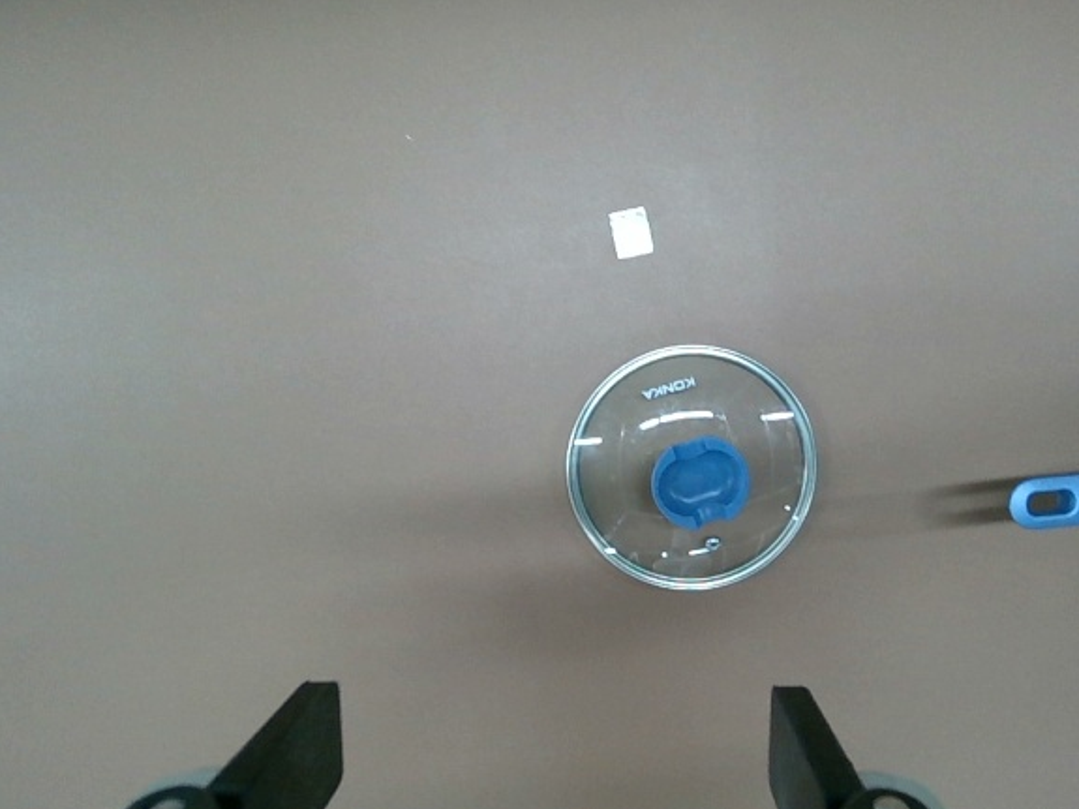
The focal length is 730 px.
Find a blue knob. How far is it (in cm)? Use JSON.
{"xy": [700, 473], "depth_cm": 45.5}
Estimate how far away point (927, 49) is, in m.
0.474
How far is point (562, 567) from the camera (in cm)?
51.4
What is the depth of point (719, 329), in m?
0.496
